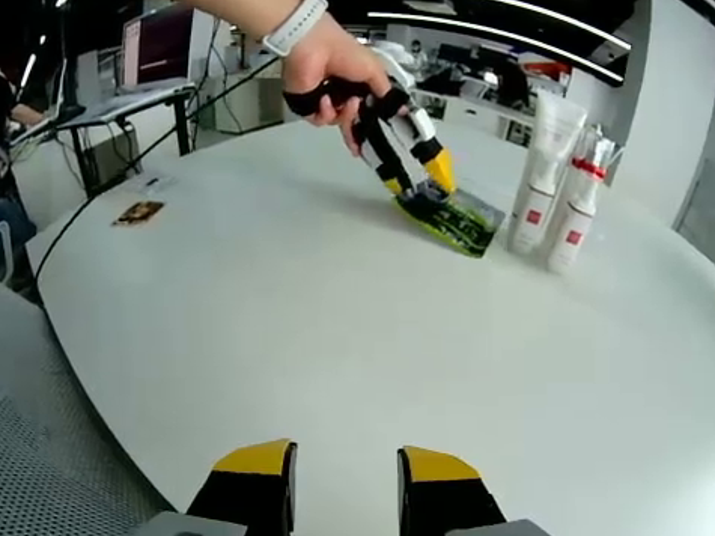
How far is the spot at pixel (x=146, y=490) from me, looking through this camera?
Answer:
0.111 m
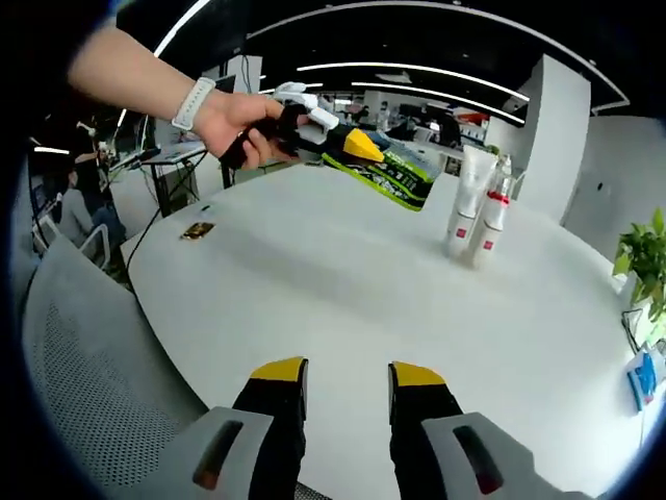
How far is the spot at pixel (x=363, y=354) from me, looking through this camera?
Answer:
0.196 m
